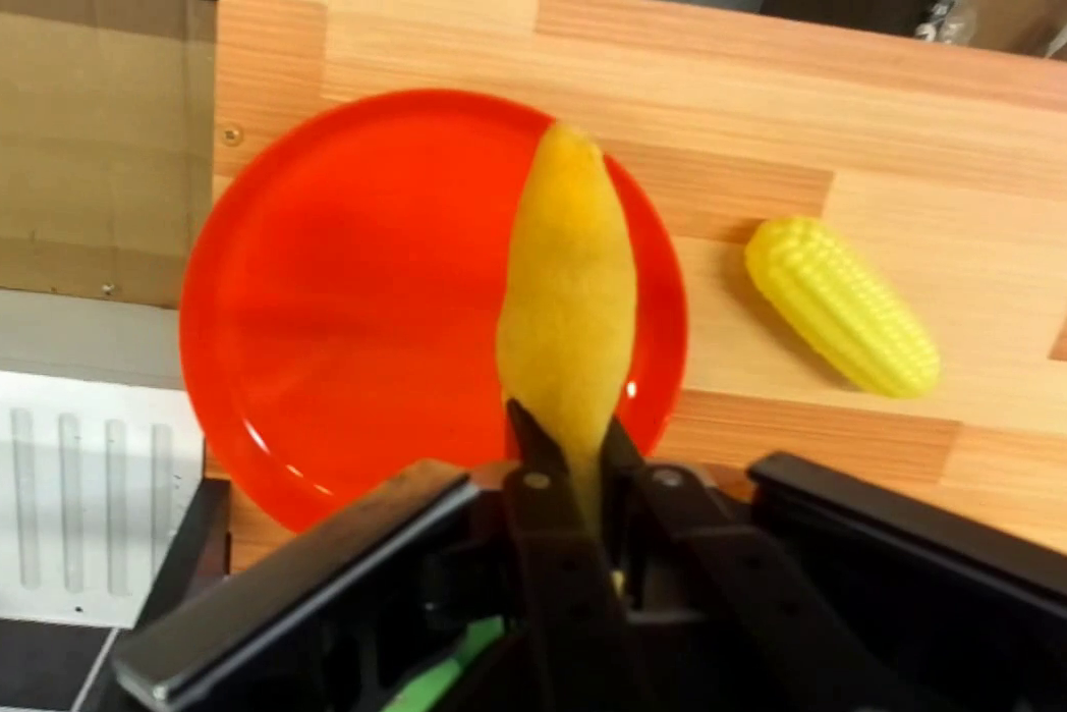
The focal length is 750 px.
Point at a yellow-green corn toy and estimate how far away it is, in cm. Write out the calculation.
Pixel: (829, 293)
Endpoints: (810, 343), (878, 275)
Size in the image = sqrt((878 - 810)^2 + (343 - 275)^2) = 96 px
Real size: about 3.3 cm
Depth = focal length * real size / size in the image = 750 * 3.3 / 96 = 25.8 cm
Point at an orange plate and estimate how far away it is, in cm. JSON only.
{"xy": [344, 283], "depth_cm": 28.5}
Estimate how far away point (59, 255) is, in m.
0.376
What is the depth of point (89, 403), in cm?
30.5
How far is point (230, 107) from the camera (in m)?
0.265
